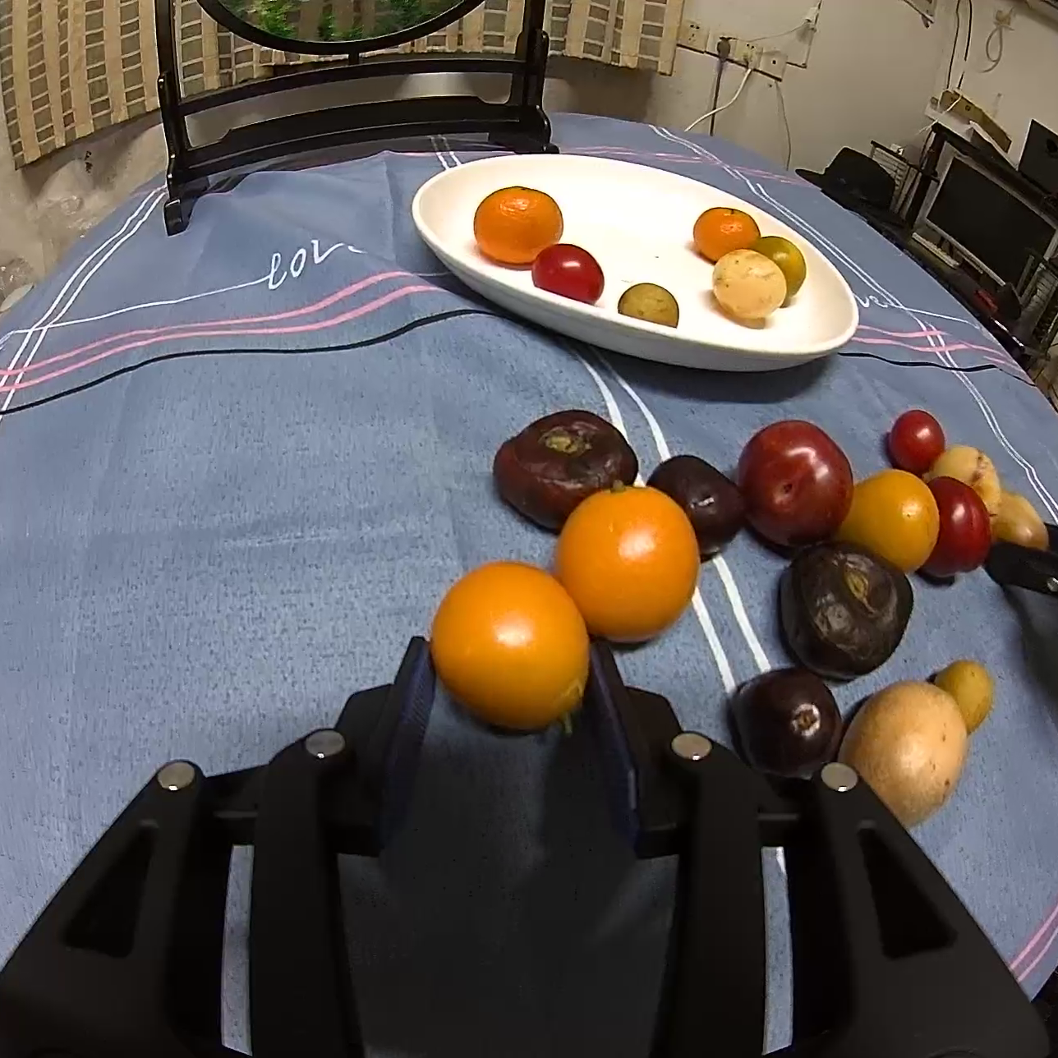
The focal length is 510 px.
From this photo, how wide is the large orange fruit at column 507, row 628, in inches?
Close to 1.3 inches.
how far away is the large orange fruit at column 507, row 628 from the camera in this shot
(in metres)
0.101 metres, roughly.
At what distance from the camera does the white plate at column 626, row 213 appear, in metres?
Estimated at 0.295 metres.
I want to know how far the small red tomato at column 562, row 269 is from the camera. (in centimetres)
19.1 centimetres or so.
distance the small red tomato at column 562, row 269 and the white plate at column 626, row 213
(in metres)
My estimate is 0.161 metres.
